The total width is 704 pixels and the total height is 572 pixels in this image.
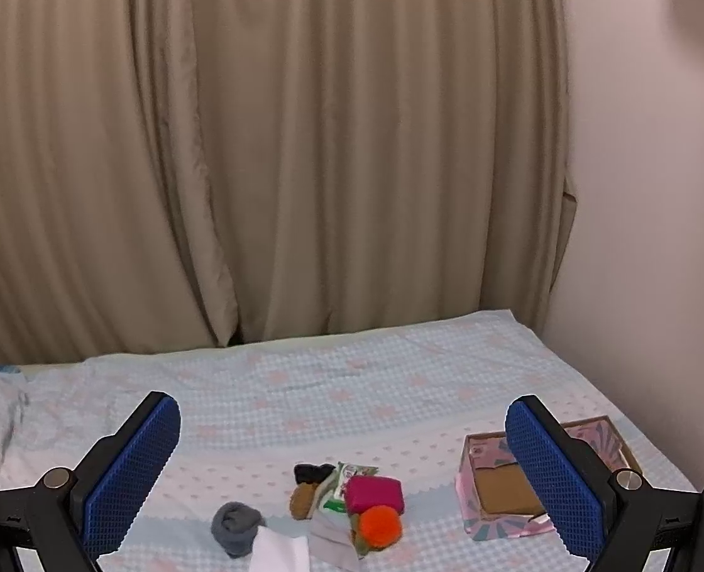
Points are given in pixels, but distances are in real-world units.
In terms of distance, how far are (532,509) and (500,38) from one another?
1.164 meters

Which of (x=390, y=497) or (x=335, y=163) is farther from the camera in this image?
(x=335, y=163)

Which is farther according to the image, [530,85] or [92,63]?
[530,85]

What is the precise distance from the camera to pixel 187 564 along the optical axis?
48.6cm

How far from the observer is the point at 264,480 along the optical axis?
68.0cm

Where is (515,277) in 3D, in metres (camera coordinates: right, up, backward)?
(0.562, 0.030, -1.252)

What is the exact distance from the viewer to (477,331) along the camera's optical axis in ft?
3.531

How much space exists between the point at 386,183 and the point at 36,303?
1140 mm

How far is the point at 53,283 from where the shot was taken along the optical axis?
0.897 m

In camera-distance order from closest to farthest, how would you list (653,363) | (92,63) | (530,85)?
(92,63)
(653,363)
(530,85)

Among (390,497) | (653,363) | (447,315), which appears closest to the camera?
(390,497)

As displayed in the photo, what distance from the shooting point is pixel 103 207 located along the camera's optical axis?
2.802 feet

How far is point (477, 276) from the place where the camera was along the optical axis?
3.973 feet

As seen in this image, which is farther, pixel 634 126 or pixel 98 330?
pixel 98 330

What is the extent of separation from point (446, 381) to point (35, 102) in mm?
1324

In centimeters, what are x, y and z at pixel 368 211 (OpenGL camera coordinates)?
(4.4, 20.3, -104.3)

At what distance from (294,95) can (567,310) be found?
3.377 ft

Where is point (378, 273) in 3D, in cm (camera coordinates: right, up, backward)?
(7.8, 3.9, -115.4)

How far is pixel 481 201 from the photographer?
43.20 inches

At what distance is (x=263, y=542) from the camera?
1.801 ft

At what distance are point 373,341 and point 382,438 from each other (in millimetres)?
306

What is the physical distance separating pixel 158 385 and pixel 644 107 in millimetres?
1454

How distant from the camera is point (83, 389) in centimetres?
85.5
